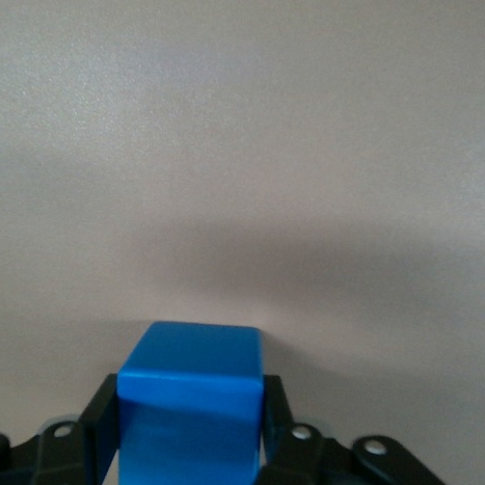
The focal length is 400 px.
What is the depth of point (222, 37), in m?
0.159
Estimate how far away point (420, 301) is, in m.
0.172
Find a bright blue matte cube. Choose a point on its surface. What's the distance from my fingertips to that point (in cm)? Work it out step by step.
Where the fingertips would meet: pixel (196, 397), depth ≈ 16.4 cm
Bright blue matte cube: pixel (191, 381), depth ≈ 13.3 cm
Forward = object depth − fingertip depth = 13.3 − 16.4 = -3.1 cm
Right of the fingertips ≈ 0.0 cm
Down from the fingertips ≈ -1.6 cm
Distance = √(forward² + right² + down²) = √((-3.1)² + 0.0² + (-1.6)²) = 3.5 cm
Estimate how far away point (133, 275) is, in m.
0.178
